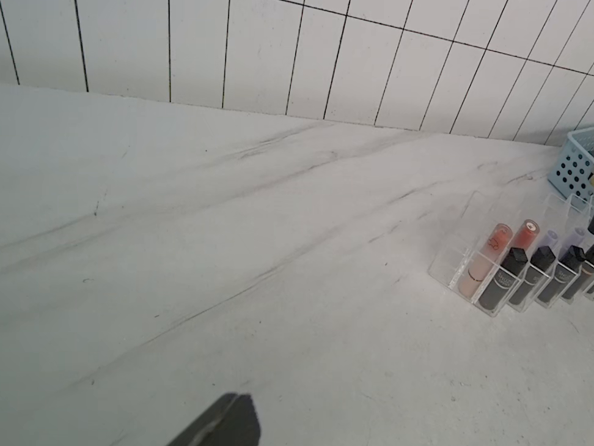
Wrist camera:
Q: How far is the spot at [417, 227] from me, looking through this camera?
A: approx. 18.4 inches
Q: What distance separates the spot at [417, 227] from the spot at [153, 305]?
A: approx. 10.3 inches
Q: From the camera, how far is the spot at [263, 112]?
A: approx. 22.0 inches
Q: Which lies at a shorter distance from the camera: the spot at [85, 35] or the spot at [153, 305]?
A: the spot at [153, 305]
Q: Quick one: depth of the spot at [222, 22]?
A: approx. 18.9 inches
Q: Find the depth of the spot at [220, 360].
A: approx. 13.9 inches
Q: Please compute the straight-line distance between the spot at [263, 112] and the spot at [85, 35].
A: approx. 7.3 inches
